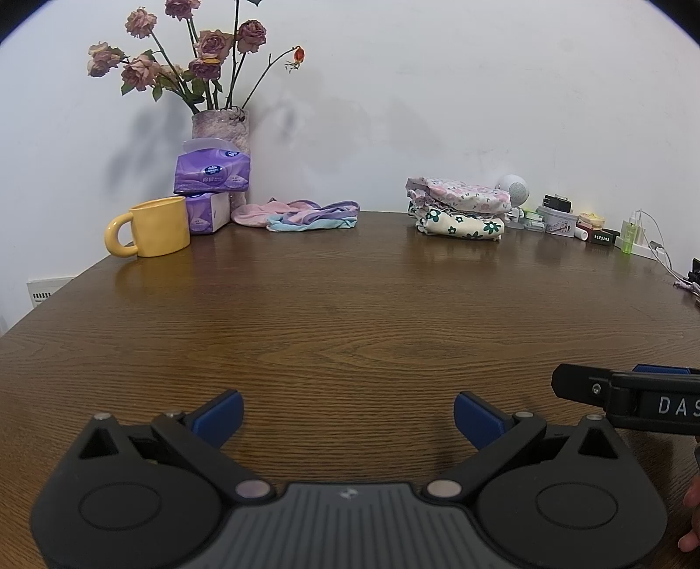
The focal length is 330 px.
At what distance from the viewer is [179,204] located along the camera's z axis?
414 mm

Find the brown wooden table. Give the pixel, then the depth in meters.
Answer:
(350,306), 0.285 meters

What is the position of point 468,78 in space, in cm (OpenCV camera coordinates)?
(28.9, -57.8, 59.7)

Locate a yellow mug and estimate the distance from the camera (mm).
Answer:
[151, 232], 399 mm

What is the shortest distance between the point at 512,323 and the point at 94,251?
104.6 centimetres

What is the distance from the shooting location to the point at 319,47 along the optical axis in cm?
55.9

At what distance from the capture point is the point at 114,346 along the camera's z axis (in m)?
0.211

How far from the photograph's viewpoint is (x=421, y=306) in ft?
0.957

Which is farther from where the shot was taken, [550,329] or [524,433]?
[550,329]

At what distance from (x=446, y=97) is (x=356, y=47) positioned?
0.246 meters

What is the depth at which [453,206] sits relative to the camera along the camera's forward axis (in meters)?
0.511

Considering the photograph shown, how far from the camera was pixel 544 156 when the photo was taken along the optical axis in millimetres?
683

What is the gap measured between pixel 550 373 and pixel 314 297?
0.212 m

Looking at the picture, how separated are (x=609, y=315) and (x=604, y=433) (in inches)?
12.98

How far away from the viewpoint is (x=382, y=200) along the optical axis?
2.417 feet

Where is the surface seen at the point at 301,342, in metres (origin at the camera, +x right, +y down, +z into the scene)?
(-0.035, 0.020, 0.232)

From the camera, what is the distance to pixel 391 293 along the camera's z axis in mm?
314

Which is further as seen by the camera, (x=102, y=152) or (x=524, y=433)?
(x=102, y=152)

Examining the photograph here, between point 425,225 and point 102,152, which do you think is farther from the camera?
point 102,152
